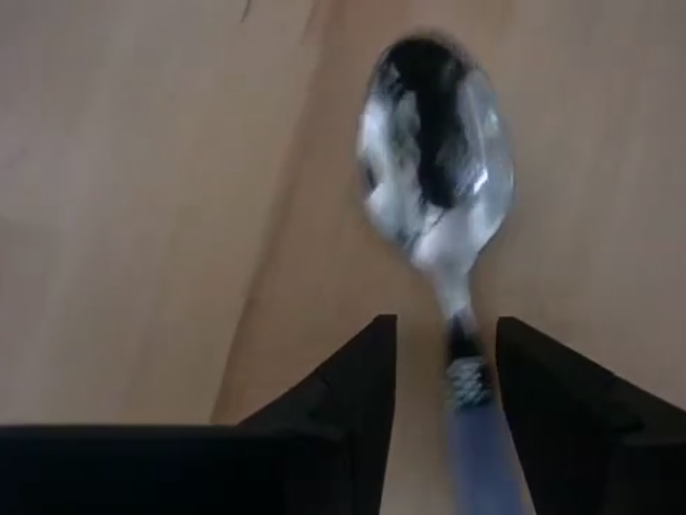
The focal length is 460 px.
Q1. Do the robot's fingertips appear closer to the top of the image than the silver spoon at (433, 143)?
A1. no

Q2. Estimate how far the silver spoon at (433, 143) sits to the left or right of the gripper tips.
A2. 0.005m to the left

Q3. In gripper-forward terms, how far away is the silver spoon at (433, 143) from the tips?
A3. 0.008m

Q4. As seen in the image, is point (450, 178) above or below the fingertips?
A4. above

